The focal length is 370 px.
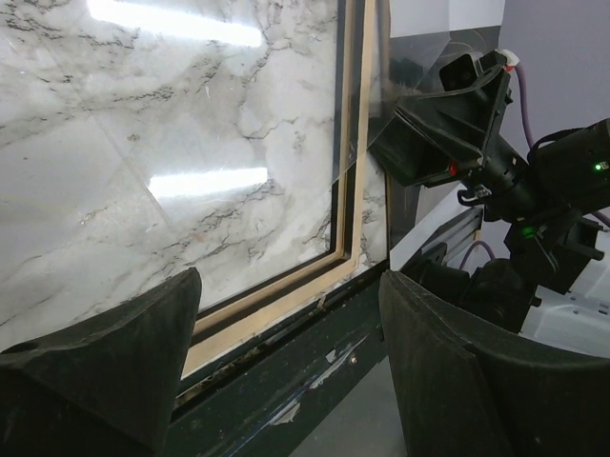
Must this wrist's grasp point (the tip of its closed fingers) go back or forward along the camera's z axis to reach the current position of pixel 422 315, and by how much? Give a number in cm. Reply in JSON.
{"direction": "back", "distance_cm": 5.3}

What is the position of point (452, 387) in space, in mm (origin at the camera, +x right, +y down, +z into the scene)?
(30, 33, 78)

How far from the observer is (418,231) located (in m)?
0.502

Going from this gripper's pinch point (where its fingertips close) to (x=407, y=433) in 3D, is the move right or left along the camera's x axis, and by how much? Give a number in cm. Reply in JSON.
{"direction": "right", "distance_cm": 3.6}

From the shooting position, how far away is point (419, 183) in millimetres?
360

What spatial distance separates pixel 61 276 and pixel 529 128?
737mm

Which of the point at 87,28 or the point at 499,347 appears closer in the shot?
the point at 499,347

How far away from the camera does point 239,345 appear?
27.2 centimetres

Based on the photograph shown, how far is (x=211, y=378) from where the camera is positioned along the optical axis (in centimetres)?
26.2

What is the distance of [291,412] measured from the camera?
0.341 meters

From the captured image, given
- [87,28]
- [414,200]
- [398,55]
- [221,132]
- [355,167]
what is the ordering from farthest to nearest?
[414,200], [398,55], [355,167], [221,132], [87,28]

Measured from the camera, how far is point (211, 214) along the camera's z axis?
22.7cm

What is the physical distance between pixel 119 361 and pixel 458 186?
60.0 cm

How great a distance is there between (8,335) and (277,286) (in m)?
0.164

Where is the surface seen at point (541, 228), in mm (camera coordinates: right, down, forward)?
(232, -4, 366)

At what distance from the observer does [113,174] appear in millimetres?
176

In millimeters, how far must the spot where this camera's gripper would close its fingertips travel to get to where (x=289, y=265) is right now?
150

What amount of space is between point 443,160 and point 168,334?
0.961 ft

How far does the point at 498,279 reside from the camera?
45.0cm

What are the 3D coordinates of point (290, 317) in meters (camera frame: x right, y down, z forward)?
(-0.015, 0.072, 0.316)

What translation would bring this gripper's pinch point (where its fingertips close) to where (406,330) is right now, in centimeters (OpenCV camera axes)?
(3.6, 1.0, -3.8)

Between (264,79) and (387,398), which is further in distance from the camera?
(387,398)

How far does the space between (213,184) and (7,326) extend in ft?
0.392

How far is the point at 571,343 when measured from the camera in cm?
40.7

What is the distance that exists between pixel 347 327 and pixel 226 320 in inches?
7.65

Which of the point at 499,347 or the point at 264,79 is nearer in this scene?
the point at 499,347

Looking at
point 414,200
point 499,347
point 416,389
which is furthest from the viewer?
point 414,200
